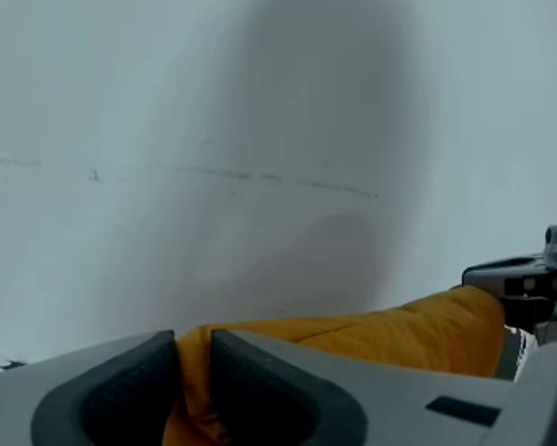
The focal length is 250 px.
the surface at x=354, y=112 camera depth (mm): 281
the surface at x=27, y=5 depth (mm): 113
depth separation the surface at x=5, y=136 to the surface at x=253, y=315 (mm): 163
the surface at x=372, y=276-the surface at x=122, y=277 closer to camera: surface at x=122, y=277
the surface at x=187, y=53 range from camera (mm): 197
direct distance the surface at x=27, y=5–the surface at x=253, y=315 (mm): 448
dist the surface at x=354, y=112 to the surface at x=122, y=277 (mm): 323
